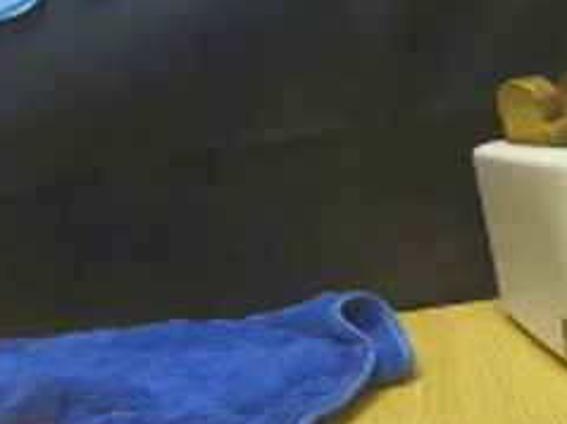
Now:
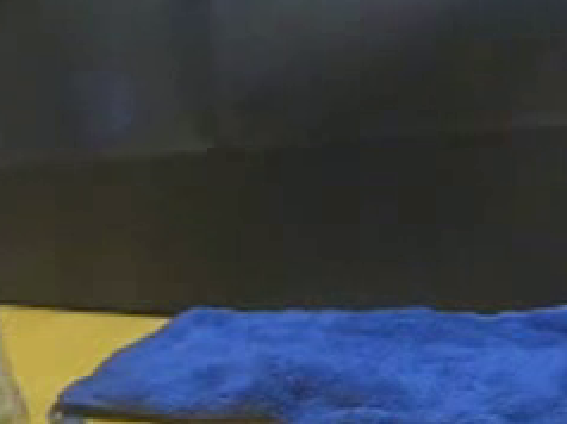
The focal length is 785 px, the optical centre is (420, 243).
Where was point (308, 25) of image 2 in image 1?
[46, 71]
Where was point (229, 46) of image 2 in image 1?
out of view
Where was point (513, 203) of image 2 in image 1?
[250, 215]
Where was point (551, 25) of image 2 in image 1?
[260, 45]
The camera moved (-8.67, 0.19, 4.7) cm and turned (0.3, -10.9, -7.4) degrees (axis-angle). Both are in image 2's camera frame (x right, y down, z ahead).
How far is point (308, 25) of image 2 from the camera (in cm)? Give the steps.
Same point in image 1: (46, 71)
Lens distortion: too large to triangulate
Estimated depth ~ 59.3 cm
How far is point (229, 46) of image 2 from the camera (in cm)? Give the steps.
Same point in image 1: out of view, so can't triangulate
Estimated depth ~ 61.0 cm
